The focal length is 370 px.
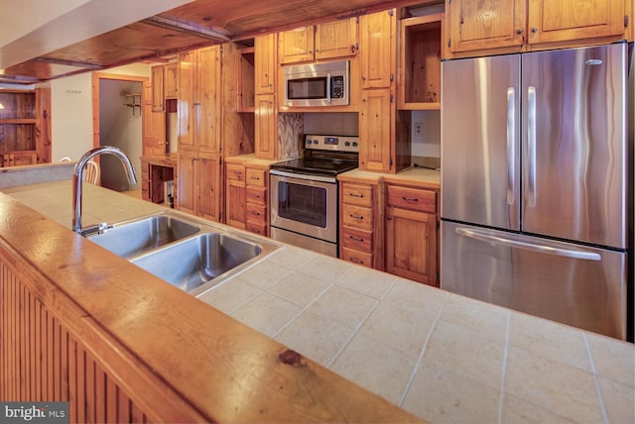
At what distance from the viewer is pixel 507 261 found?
2305mm

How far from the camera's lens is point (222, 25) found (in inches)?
50.7

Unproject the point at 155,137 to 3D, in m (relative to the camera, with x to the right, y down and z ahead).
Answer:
(-2.54, -1.17, 5.76)

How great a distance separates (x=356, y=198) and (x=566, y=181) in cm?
141

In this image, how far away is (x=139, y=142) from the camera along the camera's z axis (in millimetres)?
7012

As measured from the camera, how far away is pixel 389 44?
290 cm

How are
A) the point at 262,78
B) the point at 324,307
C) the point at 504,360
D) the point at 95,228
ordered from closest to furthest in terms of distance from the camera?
1. the point at 504,360
2. the point at 324,307
3. the point at 95,228
4. the point at 262,78

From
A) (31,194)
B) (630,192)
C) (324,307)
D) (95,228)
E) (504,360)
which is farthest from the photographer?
(31,194)

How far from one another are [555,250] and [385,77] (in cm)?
176

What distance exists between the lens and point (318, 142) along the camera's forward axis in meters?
3.95

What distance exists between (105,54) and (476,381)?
221cm

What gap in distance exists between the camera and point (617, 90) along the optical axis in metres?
1.89

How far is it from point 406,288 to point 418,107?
206 cm

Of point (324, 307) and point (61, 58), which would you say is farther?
point (61, 58)

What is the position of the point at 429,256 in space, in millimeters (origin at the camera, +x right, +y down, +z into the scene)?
(836, 331, 2752)

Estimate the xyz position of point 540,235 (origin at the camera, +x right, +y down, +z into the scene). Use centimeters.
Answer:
(133, 14, 219)

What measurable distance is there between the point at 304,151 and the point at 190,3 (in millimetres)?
2994

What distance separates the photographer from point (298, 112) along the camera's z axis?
3811 mm

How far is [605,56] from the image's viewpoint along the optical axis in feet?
6.26

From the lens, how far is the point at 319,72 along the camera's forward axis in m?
3.33

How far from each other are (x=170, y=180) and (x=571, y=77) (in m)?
5.00

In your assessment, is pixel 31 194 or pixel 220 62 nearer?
pixel 31 194
